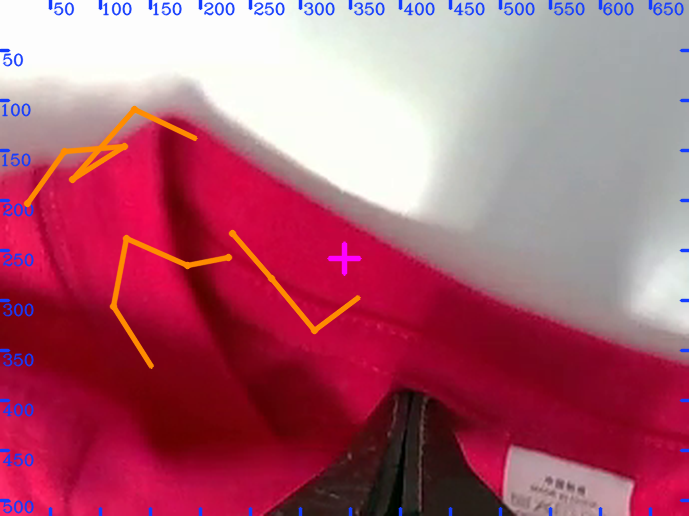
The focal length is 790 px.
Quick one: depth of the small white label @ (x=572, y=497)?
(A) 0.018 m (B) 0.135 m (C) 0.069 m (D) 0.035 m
B
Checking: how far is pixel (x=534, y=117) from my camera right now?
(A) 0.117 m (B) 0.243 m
A
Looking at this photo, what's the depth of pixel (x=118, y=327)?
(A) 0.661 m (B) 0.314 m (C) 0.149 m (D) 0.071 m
C
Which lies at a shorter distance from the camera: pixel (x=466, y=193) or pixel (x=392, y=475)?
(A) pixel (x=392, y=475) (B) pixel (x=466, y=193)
A
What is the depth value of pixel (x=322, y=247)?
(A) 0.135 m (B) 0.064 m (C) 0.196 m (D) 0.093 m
A
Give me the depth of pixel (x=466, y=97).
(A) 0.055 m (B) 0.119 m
B
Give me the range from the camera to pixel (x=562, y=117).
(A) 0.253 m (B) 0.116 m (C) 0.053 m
B
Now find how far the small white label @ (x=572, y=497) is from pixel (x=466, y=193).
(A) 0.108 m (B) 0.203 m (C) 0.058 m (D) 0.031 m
C
